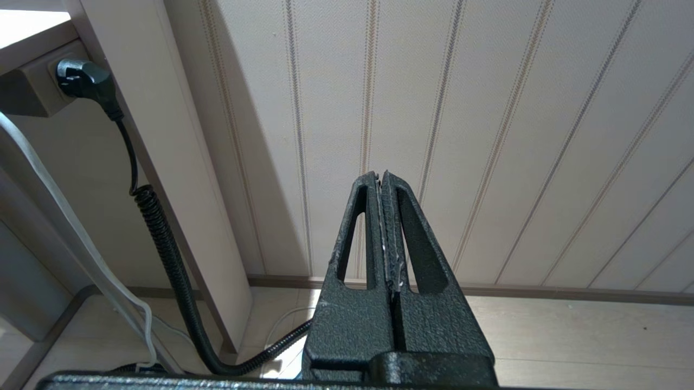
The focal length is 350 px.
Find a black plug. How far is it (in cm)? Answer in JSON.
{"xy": [85, 82], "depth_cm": 33.2}
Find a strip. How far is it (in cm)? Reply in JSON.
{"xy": [618, 39], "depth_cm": 45.7}
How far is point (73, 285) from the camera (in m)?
0.92
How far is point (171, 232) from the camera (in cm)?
46.2
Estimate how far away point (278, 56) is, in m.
0.52
